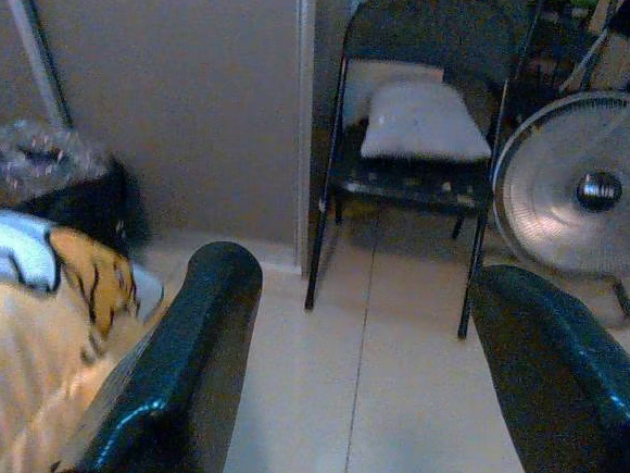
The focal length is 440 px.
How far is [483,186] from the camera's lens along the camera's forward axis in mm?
940

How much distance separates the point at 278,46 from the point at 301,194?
33.8 cm

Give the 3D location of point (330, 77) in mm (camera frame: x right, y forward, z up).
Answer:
(38, 1047, 376)

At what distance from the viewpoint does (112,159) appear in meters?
1.11

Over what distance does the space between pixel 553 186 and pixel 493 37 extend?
0.38 metres

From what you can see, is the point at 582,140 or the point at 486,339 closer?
the point at 486,339

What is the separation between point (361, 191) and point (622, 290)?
823 millimetres

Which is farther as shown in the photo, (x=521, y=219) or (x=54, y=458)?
(x=521, y=219)

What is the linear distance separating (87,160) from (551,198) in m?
1.10

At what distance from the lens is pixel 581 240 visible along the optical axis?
103.8 centimetres

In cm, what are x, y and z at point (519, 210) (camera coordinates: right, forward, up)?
(50.7, 107.3, 6.4)

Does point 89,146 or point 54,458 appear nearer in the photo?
point 54,458

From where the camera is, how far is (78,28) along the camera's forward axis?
0.97 m

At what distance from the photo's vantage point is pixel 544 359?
0.07 meters

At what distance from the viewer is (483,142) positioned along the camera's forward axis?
941 millimetres

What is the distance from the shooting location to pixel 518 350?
0.08 m

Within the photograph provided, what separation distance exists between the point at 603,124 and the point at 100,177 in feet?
3.87

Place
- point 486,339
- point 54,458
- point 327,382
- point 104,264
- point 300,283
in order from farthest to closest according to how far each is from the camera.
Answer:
point 300,283 > point 327,382 > point 104,264 > point 54,458 > point 486,339

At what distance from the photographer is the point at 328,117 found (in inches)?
42.54

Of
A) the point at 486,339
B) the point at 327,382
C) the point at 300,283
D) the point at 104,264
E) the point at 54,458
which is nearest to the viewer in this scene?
the point at 486,339

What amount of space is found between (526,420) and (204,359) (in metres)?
0.06

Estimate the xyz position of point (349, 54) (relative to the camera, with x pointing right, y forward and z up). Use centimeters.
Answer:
(8.2, 105.4, 43.4)

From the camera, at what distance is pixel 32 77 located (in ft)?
3.36
